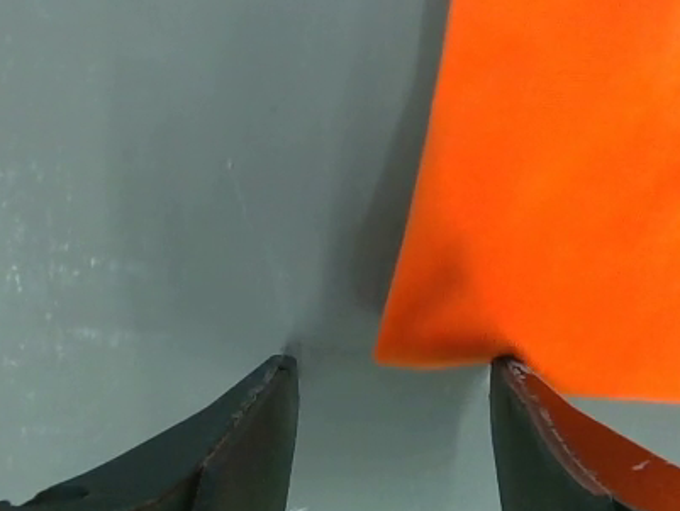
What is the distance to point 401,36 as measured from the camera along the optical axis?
0.142 meters

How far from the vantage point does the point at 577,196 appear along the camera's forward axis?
0.142 metres

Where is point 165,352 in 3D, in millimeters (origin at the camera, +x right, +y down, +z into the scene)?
(-39, 22, 152)

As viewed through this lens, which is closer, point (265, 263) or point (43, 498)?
point (43, 498)

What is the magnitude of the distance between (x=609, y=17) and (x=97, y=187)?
0.113 metres

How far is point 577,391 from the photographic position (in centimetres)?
15.2

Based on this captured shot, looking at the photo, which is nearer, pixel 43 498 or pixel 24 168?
pixel 43 498

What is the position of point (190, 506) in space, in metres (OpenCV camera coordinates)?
(-0.017, 0.029, 0.076)

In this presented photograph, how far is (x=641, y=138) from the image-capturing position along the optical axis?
0.138 meters

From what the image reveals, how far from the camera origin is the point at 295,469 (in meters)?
0.159

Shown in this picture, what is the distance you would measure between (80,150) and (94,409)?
2.30 inches

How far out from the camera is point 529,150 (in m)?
0.139

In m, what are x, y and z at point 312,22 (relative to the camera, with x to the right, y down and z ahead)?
(-0.005, -0.048, 0.141)

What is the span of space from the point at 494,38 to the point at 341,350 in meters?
0.076

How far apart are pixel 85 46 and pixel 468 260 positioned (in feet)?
0.299

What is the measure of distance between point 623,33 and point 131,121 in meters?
0.103

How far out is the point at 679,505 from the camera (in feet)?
0.212

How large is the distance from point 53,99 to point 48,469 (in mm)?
84

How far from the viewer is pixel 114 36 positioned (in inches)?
5.51

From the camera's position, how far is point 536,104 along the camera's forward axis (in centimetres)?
13.7
